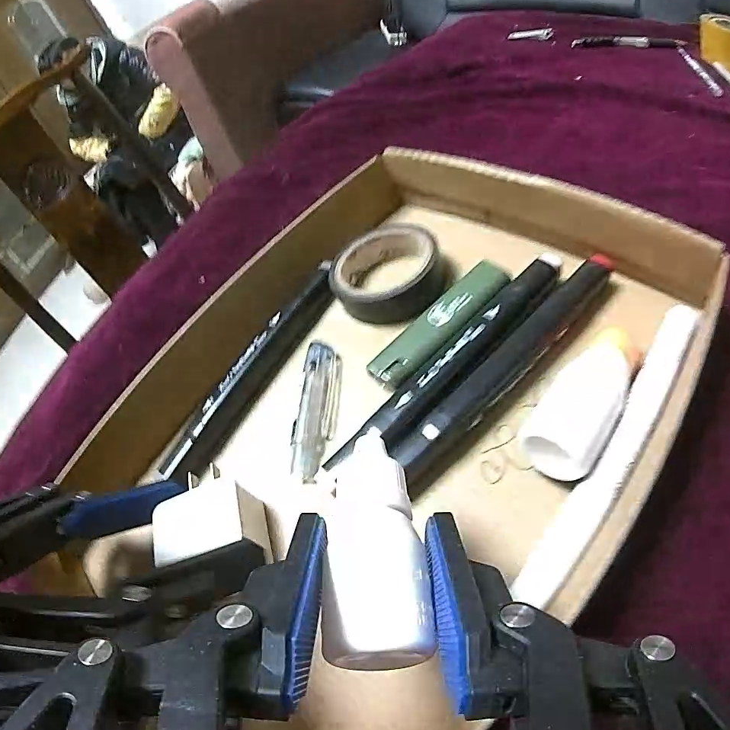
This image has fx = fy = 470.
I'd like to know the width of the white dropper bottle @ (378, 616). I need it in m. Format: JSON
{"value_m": 0.023}
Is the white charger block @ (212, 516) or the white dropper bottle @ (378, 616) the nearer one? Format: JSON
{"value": "white dropper bottle"}
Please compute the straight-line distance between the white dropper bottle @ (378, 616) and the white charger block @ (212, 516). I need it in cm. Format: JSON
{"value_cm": 9.8}
